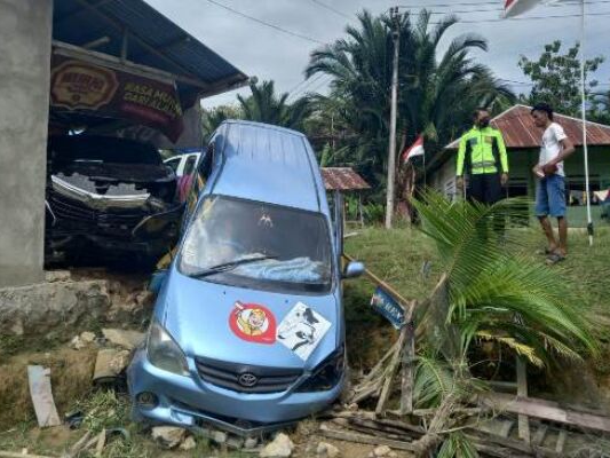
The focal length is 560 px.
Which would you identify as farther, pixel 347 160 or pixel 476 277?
pixel 347 160

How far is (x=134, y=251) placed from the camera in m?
7.12

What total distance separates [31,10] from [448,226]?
194 inches

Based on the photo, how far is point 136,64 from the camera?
889cm

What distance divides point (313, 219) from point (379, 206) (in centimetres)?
1890

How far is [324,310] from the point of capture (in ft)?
16.0

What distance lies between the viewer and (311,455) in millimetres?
4172

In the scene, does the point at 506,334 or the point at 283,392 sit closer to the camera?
the point at 283,392

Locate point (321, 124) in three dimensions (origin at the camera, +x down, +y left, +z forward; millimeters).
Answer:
(-6023, -921, 32468)

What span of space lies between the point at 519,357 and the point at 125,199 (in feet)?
15.9

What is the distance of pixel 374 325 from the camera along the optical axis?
21.0 feet

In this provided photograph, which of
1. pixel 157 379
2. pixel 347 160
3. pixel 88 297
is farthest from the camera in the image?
pixel 347 160

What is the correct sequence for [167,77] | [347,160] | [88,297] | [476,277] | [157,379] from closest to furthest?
[157,379] → [476,277] → [88,297] → [167,77] → [347,160]

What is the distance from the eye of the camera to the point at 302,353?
14.6 ft

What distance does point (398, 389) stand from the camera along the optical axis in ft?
16.7

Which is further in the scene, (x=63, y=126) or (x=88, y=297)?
(x=63, y=126)

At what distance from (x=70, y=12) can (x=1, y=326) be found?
16.6 ft

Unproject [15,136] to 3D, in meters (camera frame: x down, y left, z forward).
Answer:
(-0.96, 3.02, 5.89)

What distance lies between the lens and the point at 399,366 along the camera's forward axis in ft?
16.7

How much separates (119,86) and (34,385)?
17.2 feet

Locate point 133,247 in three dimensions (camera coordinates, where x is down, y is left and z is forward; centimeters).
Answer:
(24, 214, 703)

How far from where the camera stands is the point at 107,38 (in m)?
8.66

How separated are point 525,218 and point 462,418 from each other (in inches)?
74.7
